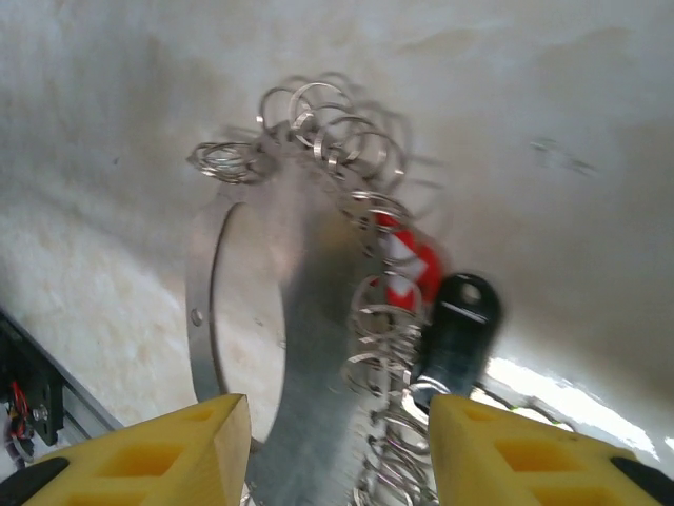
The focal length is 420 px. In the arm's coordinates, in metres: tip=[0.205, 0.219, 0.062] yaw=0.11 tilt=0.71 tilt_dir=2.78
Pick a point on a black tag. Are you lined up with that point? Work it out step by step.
Black tag: pixel (458, 327)
Spot straight below the gripper: (434, 349)
Gap right in the image ≈ 0.007 m
Gap up in the image ≈ 0.009 m
Image right, in the arm's axes = (cos(yaw), sin(yaw)) = (cos(0.11), sin(0.11)) = (0.994, 0.110)
Image up, in the arm's axes = (-sin(yaw), cos(yaw)) = (-0.110, 0.994)
Move = gap right * image right + gap up * image up = 0.007 * (0.994, 0.110) + 0.009 * (-0.110, 0.994) = (0.006, 0.010) m
Target = tip + move = (0.205, 0.219) + (0.006, 0.010) = (0.211, 0.229) m
Length of the move = sqrt(0.006^2 + 0.010^2) = 0.012 m
Lined up (within 0.02 m)? 0.012 < 0.02, so yes
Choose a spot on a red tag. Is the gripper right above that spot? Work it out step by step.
Red tag: pixel (405, 253)
Spot straight below the gripper: (434, 349)
Gap right in the image ≈ -0.012 m
Gap up in the image ≈ 0.030 m
Image right, in the arm's axes = (cos(yaw), sin(yaw)) = (cos(0.11), sin(0.11)) = (0.994, 0.110)
Image up, in the arm's axes = (-sin(yaw), cos(yaw)) = (-0.110, 0.994)
Move = gap right * image right + gap up * image up = -0.012 * (0.994, 0.110) + 0.030 * (-0.110, 0.994) = (-0.015, 0.028) m
Target = tip + move = (0.205, 0.219) + (-0.015, 0.028) = (0.190, 0.247) m
Length of the move = sqrt((-0.015)^2 + 0.028^2) = 0.032 m
Lined up (within 0.02 m)? 0.032 >= 0.02, so no
